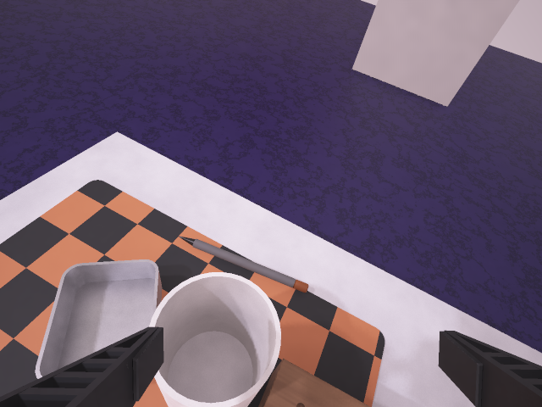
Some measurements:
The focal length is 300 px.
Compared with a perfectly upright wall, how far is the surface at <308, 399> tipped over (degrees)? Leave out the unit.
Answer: 90
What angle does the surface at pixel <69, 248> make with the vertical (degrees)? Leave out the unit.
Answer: 90
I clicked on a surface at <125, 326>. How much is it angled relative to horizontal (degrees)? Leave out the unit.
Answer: 0
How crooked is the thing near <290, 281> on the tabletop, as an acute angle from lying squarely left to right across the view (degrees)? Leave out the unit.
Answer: 19
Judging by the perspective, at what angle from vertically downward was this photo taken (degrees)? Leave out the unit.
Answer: 42
